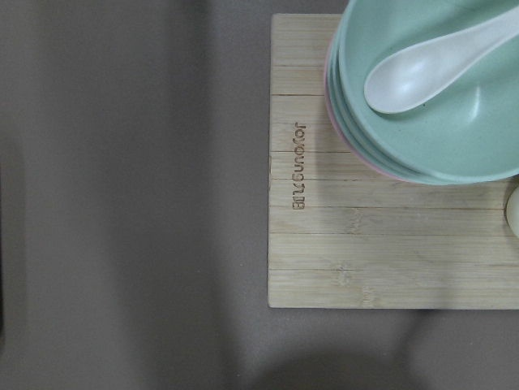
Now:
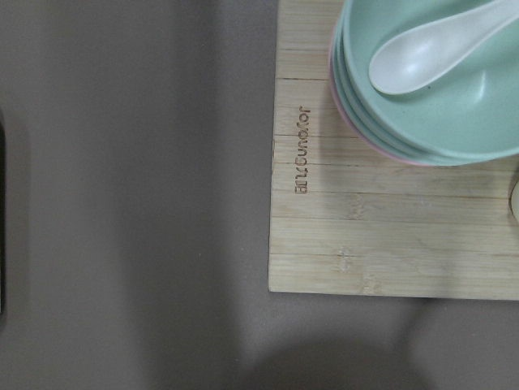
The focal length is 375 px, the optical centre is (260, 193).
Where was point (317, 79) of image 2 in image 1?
[312, 94]
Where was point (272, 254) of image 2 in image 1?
[271, 270]
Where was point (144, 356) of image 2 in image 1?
[145, 374]
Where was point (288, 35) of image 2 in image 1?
[282, 51]
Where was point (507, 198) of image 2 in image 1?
[502, 209]
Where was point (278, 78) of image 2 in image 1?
[273, 94]
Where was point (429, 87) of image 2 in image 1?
[424, 105]
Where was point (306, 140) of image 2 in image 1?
[302, 156]
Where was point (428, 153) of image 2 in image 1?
[425, 175]
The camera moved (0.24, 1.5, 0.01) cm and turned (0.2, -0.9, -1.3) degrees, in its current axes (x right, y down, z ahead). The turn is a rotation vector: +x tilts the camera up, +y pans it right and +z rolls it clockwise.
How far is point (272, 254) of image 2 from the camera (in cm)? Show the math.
Match in image 1: (271, 270)
Lens distortion: small
With the camera's turn undone = (271, 270) rotated by (-0.2, 0.9, 1.3) degrees = (275, 272)
Disparity in y = 272 − 254 = 18 px
Pixels from centre = 272 − 193 = 79 px
Depth = (focal length × move down − pixels from centre × move ahead) / disparity = (375 × 1.5 − 79 × 0.01) / 18 = (562.5 − 0.79) / 18 = 561.71 / 18 = 31.2 cm
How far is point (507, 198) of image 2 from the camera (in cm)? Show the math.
Match in image 1: (502, 209)
Lens distortion: small
With the camera's turn undone = (502, 209) rotated by (-0.2, 0.9, 1.3) degrees = (510, 216)
Disparity in y = 216 − 198 = 18 px
Pixels from centre = 216 − 193 = 23 px
Depth = (focal length × move down − pixels from centre × move ahead) / disparity = (375 × 1.5 − 23 × 0.01) / 18 = (562.5 − 0.23) / 18 = 562.27 / 18 = 31.2 cm
